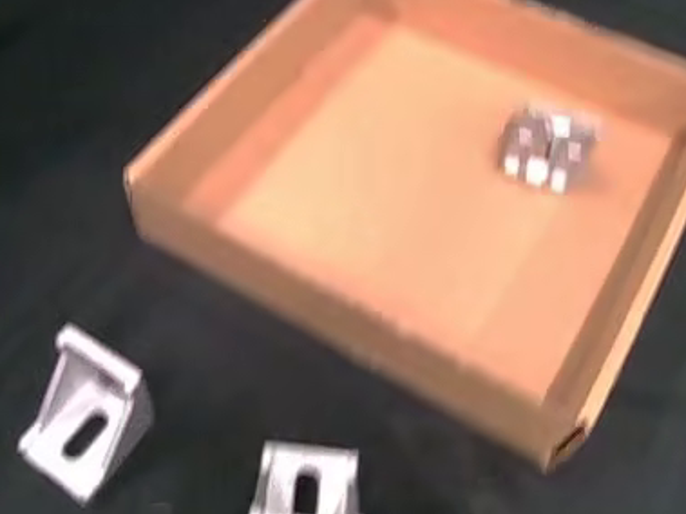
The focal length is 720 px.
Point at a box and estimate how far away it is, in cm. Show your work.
Position in the image: (328, 181)
Opposite edges: (246, 49), (657, 285)
Size in pixels = sqrt((657 - 246)^2 + (285 - 49)^2) = 474 px
Physical size: about 20.3 cm
Depth = focal length * physical size / size in pixels = 720 * 20.3 / 474 = 30.8 cm
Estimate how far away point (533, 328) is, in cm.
29.9
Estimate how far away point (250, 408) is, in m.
0.280
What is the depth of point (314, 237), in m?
0.322
